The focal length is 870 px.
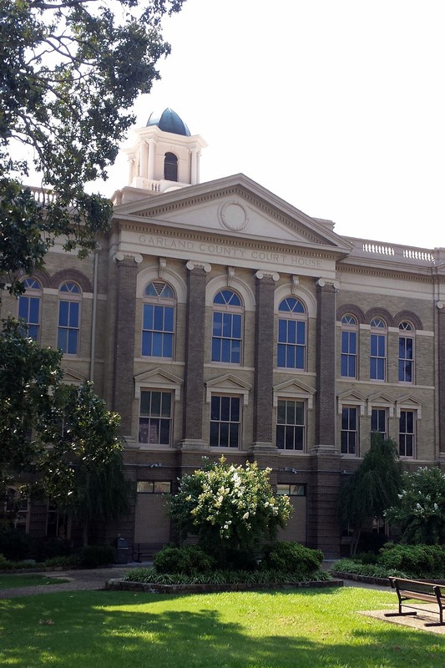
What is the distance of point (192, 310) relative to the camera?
36875 millimetres

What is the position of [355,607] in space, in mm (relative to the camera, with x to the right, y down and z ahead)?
(2924, 6023, 19156)

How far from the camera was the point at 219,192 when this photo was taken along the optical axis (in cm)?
3775

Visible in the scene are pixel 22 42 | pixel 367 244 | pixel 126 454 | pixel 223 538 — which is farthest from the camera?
pixel 367 244

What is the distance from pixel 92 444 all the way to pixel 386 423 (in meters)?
22.4

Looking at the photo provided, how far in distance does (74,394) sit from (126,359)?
13776mm

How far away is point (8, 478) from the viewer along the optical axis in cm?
2247

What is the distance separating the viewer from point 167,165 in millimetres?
46344

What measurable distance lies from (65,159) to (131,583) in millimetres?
11303

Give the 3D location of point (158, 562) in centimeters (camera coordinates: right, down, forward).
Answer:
(-177, 629, 2397)

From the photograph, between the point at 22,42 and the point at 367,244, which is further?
the point at 367,244

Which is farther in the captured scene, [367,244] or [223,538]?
[367,244]

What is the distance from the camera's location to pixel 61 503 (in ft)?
74.8

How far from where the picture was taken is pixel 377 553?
121ft

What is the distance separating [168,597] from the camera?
21.7 meters

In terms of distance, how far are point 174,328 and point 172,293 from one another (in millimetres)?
1529

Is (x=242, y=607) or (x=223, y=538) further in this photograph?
(x=223, y=538)

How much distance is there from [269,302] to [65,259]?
903 centimetres

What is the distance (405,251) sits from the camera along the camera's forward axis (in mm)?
43062

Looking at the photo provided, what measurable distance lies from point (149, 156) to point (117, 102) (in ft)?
84.6

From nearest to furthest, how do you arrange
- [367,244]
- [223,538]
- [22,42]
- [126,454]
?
[22,42], [223,538], [126,454], [367,244]

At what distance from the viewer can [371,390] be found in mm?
40844

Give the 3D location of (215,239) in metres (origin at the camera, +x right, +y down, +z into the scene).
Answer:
(-0.29, -4.09, 37.56)
